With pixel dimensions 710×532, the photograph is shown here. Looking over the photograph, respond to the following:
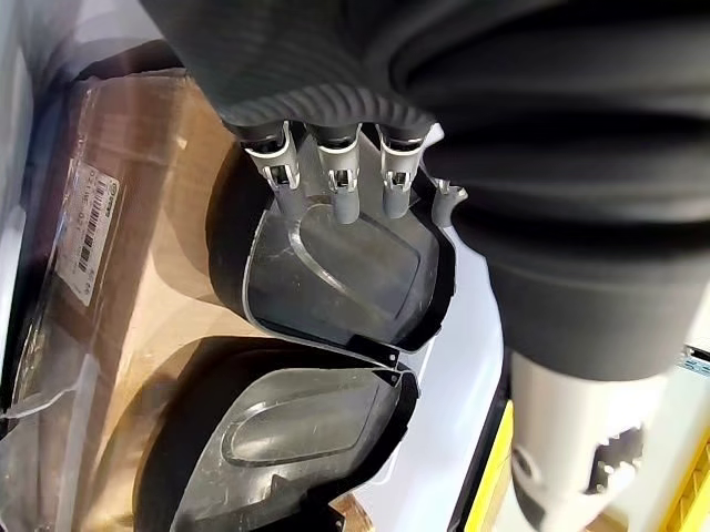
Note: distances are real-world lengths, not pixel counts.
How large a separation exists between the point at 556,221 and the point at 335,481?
1.120 feet

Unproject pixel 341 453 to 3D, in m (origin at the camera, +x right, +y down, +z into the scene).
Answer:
(-0.021, 0.160, 0.332)

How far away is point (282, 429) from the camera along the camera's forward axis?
0.266 m

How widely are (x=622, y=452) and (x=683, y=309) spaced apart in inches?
1.22

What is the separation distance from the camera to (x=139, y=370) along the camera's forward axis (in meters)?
0.181

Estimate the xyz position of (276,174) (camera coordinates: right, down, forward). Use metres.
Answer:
(-0.034, -0.044, 0.138)

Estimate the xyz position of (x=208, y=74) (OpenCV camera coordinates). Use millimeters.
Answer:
(-33, -45, 74)

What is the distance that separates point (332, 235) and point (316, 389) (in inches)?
5.07

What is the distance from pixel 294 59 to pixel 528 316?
0.206 ft

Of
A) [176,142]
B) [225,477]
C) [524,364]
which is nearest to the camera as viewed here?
[524,364]

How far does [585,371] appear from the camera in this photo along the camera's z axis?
0.058 m

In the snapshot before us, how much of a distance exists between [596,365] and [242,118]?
9.3 centimetres

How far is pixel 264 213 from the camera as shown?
157mm

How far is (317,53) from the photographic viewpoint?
2.46 inches

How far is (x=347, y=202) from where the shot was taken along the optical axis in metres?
0.158

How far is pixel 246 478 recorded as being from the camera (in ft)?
0.807

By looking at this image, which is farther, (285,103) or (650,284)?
(285,103)

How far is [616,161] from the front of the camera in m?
0.045

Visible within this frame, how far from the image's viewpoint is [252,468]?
24.8 centimetres

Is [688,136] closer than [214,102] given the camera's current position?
Yes

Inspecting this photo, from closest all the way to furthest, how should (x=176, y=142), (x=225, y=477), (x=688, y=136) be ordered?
(x=688, y=136)
(x=176, y=142)
(x=225, y=477)

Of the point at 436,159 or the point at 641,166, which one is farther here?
the point at 436,159
